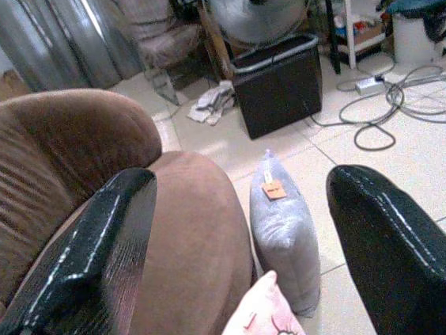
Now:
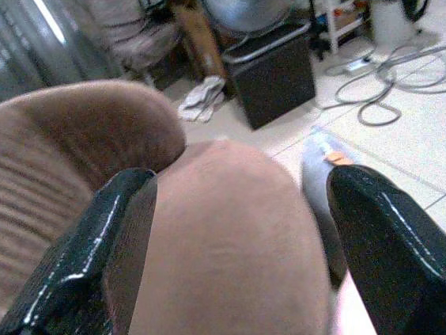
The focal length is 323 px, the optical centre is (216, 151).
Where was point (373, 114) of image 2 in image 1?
[369, 138]
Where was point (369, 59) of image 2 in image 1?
[383, 78]
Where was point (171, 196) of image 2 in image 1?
hidden
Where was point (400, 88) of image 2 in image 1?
[406, 113]
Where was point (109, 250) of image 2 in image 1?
on the gripper
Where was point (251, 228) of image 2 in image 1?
[173, 245]
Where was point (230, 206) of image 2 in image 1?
[166, 221]
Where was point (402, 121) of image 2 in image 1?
[396, 149]
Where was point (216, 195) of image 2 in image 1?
[160, 208]
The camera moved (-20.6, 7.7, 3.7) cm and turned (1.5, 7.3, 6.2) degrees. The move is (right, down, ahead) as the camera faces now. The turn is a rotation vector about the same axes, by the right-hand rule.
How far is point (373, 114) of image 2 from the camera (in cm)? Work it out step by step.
In image 1: (369, 138)
Lens distortion: small
Corrected for the turn = (369, 138) rotated by (-1.5, -7.3, -6.2) degrees = (319, 133)
Parallax in x = 319 - 373 = -54 px
Pixels from centre = 319 - 216 = 103 px
Depth = (focal length * move right - pixels from centre * move ahead) / parallax = (323 * (-20.6) - 103 * 3.7) / (-54) = (-6653.8 - 381.1) / (-54) = -7034.9 / (-54) = 130.3 cm
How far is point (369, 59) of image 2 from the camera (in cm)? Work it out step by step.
In image 1: (383, 78)
Lens distortion: small
Corrected for the turn = (383, 78) rotated by (-1.5, -7.3, -6.2) degrees = (325, 76)
Parallax in x = 325 - 369 = -44 px
Pixels from centre = 325 - 216 = 109 px
Depth = (focal length * move right - pixels from centre * move ahead) / parallax = (323 * (-20.6) - 109 * 3.7) / (-44) = (-6653.8 - 403.3) / (-44) = -7057.1 / (-44) = 160.4 cm
